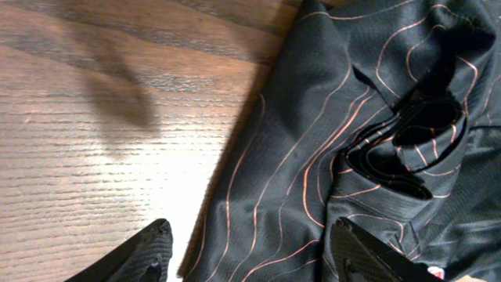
Prompt: What's the forward offset of the fabric at (x=368, y=147) from the fingertips along the tool axis?
A: 152 mm B: 97 mm C: 62 mm D: 39 mm
Response: C

Prompt: Need to know: does aligning with the fabric at (x=368, y=147) require a leftward move of the jaws?
A: Yes B: No
Response: B

Prompt: How big a vertical shift, in the end effector's frame, aims the gripper at the fabric at (x=368, y=147)?
Response: Up 3 mm.

